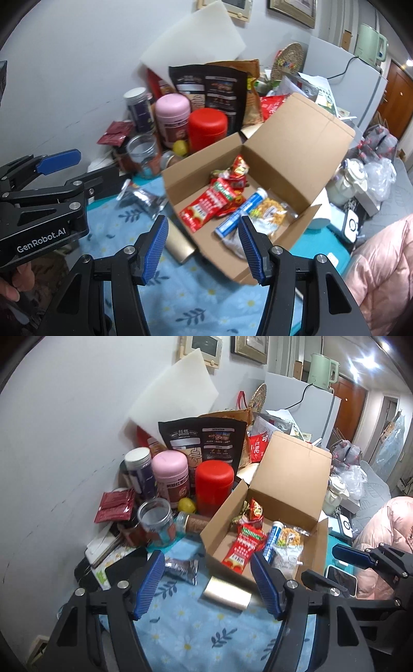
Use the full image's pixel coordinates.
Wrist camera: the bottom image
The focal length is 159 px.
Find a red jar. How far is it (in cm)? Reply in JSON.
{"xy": [214, 486], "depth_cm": 37.3}
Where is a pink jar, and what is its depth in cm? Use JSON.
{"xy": [171, 476], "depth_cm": 39.7}
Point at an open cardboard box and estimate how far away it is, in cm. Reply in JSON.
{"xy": [288, 470], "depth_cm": 41.4}
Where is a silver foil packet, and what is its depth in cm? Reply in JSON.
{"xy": [181, 567], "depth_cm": 32.9}
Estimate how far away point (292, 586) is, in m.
0.07
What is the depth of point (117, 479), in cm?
39.7
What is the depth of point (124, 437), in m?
0.35
